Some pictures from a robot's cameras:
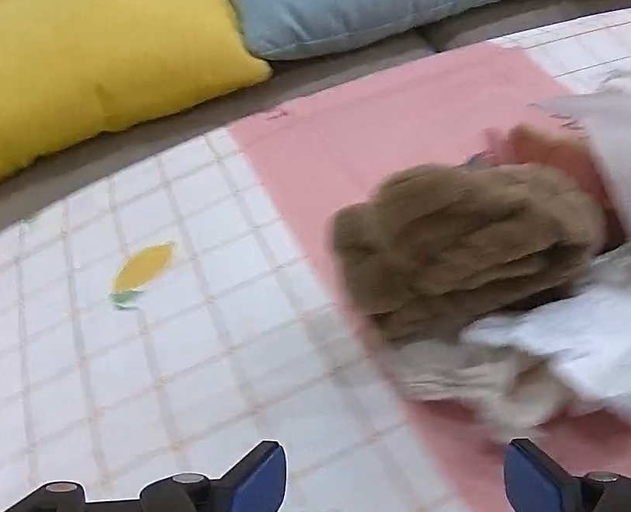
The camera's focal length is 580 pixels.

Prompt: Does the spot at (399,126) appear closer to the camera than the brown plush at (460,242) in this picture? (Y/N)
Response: N.

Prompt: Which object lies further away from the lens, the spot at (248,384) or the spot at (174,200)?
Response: The spot at (174,200).

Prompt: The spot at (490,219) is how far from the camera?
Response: Approx. 238 millimeters.

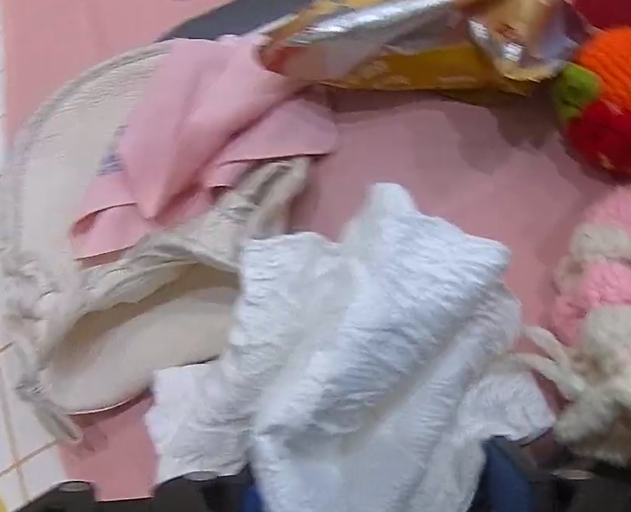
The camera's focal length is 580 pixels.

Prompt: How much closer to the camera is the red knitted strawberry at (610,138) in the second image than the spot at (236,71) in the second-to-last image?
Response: 376 millimeters.

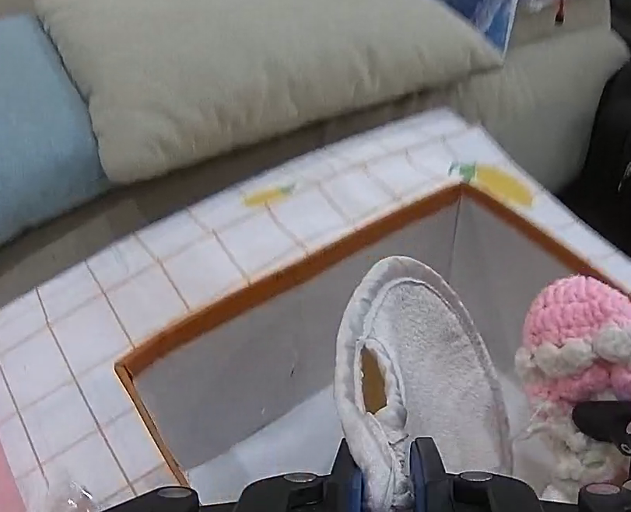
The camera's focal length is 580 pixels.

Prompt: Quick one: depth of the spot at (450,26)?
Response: Approx. 605 millimeters.

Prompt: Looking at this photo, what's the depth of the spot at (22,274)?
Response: Approx. 482 millimeters.

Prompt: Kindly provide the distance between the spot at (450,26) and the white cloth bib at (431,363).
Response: Approx. 512 millimeters.

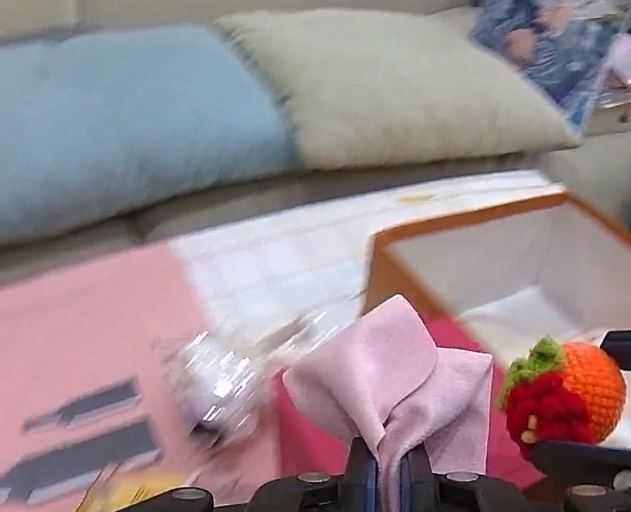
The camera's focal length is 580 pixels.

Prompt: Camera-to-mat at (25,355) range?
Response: Approx. 455 millimeters.

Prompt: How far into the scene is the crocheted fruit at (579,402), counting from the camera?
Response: Approx. 177 millimeters.

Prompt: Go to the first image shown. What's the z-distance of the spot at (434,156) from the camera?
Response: Approx. 443 millimeters.

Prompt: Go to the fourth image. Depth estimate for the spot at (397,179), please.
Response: Approx. 758 millimeters.

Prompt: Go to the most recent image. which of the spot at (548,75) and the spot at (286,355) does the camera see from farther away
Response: The spot at (548,75).

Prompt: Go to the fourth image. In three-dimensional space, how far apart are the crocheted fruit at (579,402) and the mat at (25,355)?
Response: Approx. 443 millimeters.

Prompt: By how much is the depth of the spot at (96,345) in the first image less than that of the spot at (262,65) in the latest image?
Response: 390 millimeters.

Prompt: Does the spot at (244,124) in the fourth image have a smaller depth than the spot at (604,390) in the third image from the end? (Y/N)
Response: N.

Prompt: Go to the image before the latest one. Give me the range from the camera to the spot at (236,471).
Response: Approx. 316 millimeters.

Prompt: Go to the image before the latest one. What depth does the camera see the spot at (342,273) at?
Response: Approx. 303 millimeters.

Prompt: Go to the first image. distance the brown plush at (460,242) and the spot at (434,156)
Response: Approx. 211 millimeters.

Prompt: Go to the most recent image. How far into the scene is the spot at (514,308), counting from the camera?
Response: Approx. 529 millimeters.

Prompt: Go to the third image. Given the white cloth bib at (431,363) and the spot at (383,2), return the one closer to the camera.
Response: The white cloth bib at (431,363).

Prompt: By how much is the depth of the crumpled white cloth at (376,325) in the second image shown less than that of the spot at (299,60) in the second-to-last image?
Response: 410 millimeters.

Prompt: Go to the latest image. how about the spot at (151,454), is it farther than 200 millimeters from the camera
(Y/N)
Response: Y.

